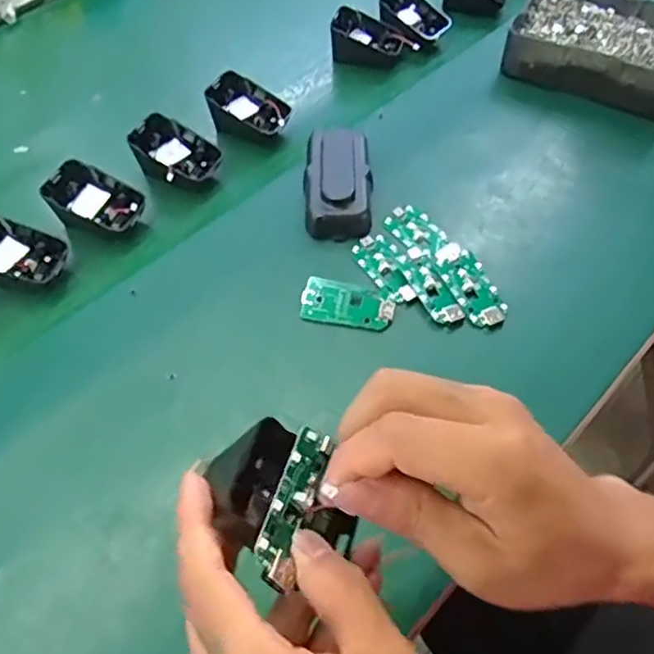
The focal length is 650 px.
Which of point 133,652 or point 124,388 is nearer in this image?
point 133,652

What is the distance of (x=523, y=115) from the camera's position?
1.923 ft

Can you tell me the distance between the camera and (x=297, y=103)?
0.592m

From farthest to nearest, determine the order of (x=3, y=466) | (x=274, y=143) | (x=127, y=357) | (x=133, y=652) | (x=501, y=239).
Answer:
(x=274, y=143) > (x=501, y=239) > (x=127, y=357) > (x=3, y=466) > (x=133, y=652)

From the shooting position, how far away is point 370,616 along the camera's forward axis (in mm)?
234

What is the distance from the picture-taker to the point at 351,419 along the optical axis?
0.255m

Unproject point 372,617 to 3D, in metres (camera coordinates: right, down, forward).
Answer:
(0.016, 0.102, 0.234)

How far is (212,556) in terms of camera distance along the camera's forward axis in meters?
0.230

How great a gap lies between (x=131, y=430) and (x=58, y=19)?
1.884ft

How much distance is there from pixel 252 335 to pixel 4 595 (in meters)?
0.205

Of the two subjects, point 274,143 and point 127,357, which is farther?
point 274,143

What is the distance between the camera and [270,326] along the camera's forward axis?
45.4 cm

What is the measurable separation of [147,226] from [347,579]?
1.189 ft

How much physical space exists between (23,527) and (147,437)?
0.083 m

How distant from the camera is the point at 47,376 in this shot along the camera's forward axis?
44.0cm

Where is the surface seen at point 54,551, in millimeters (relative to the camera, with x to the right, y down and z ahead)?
(-151, 124, 372)

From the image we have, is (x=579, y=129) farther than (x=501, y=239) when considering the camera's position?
Yes

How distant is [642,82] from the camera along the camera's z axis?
557mm

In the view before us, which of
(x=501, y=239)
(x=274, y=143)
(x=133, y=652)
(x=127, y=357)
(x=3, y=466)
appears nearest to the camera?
(x=133, y=652)

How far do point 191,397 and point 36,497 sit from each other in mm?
105

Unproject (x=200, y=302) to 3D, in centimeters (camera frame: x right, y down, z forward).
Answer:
(-9.0, -1.8, 47.0)

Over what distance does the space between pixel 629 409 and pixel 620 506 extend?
0.935 m

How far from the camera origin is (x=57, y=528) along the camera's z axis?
38.0 cm
